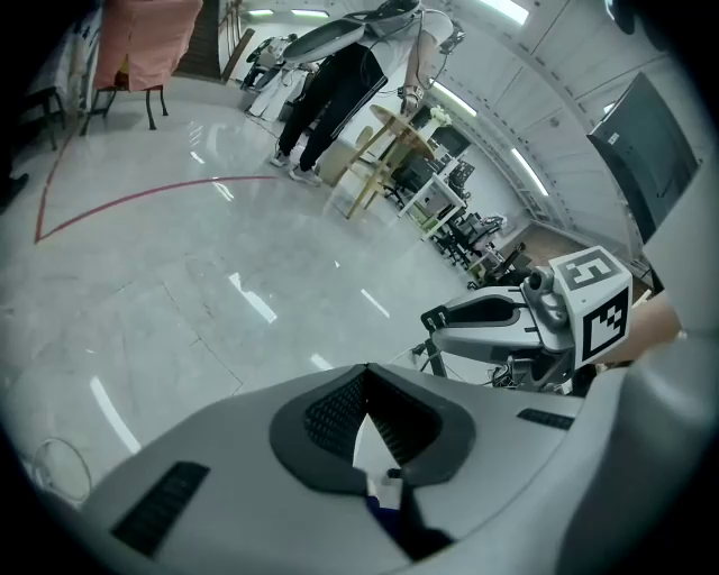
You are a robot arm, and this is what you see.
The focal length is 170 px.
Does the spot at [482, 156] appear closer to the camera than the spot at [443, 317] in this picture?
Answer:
nope
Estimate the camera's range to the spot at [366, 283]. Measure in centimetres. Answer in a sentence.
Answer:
The distance from the camera to the spot at [366, 283] is 85.3 centimeters.
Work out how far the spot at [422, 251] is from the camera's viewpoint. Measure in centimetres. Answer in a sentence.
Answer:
Along the camera's viewing axis, the spot at [422, 251] is 202.3 centimeters out.
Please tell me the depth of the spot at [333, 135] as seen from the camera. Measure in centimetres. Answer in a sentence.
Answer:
From the lens, the spot at [333, 135] is about 87.2 centimeters away.
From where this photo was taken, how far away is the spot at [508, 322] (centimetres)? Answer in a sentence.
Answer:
The distance between the camera and the spot at [508, 322] comes out to 12.5 centimeters.
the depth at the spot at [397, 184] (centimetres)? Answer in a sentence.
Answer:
Relative to the camera, the spot at [397, 184] sits at a depth of 275.4 centimeters.
